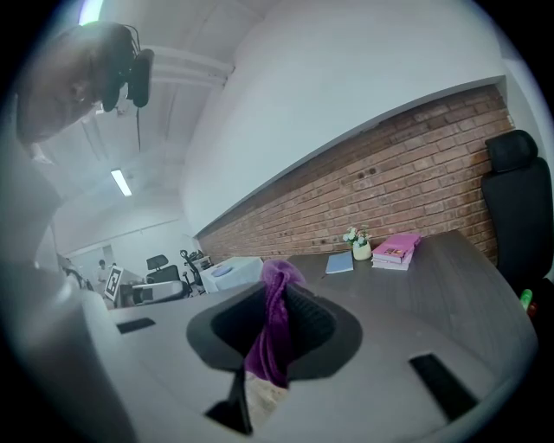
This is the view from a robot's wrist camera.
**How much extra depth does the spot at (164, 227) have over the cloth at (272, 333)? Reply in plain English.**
The additional distance from the camera to the spot at (164, 227), beyond the cloth at (272, 333), is 3113 millimeters.

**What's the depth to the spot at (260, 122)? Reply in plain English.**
The estimated depth of the spot at (260, 122) from the camera is 878 millimeters.

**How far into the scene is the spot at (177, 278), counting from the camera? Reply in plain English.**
Along the camera's viewing axis, the spot at (177, 278) is 1683 millimeters out.

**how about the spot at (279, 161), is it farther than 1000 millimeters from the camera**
No.

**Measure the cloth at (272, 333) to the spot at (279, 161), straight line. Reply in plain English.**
A straight line from the cloth at (272, 333) to the spot at (279, 161) would be 926 millimeters long.

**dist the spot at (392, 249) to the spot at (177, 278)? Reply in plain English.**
The spot at (392, 249) and the spot at (177, 278) sit about 2547 millimeters from each other.

